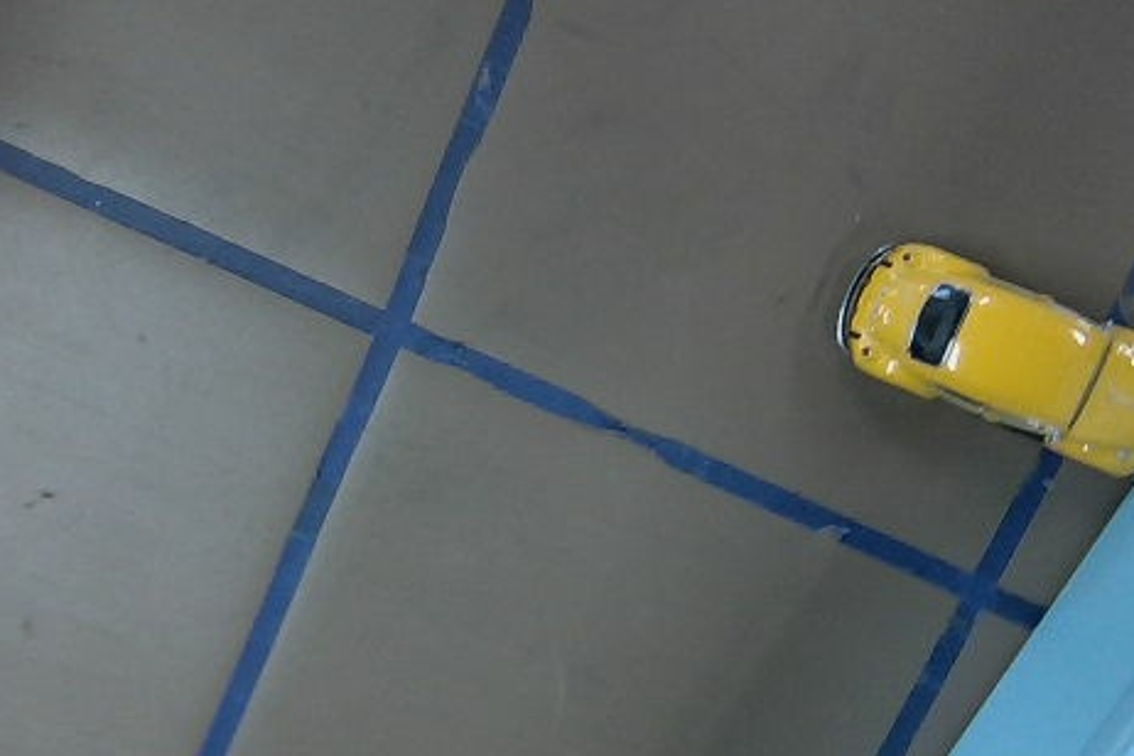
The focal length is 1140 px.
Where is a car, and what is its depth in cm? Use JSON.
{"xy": [931, 325], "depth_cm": 37.5}
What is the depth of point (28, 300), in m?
0.411
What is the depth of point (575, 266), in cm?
40.4
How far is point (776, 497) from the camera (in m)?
0.420
